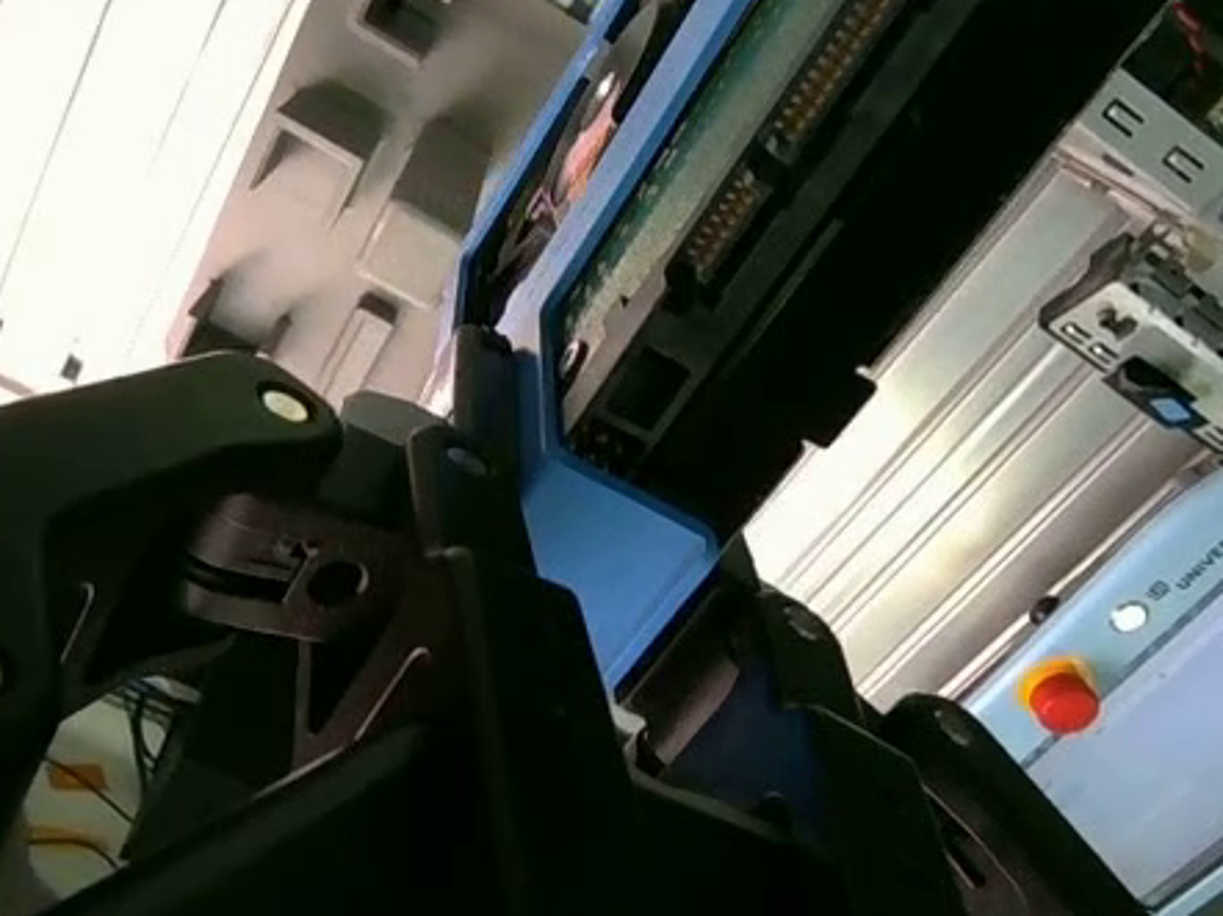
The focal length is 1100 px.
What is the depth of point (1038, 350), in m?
0.49
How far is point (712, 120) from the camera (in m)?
0.14
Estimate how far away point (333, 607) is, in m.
0.11
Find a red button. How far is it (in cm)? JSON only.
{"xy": [1066, 707], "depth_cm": 51.7}
